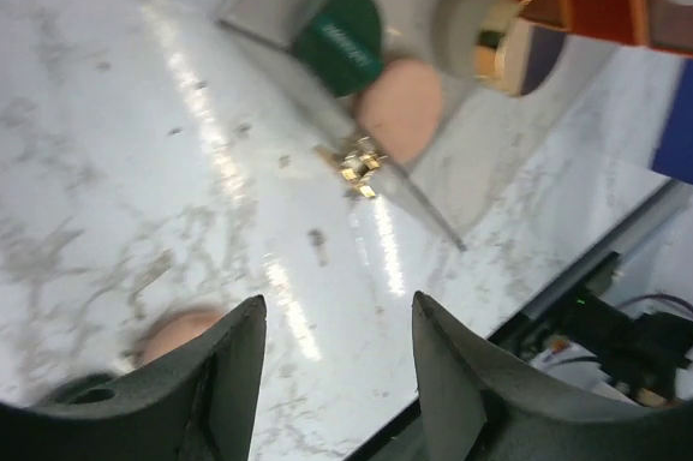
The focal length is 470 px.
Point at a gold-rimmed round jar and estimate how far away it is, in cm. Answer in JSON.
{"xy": [502, 28], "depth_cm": 22.7}
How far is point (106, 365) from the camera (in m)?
0.241
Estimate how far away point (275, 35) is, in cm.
21.2
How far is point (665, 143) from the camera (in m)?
0.531
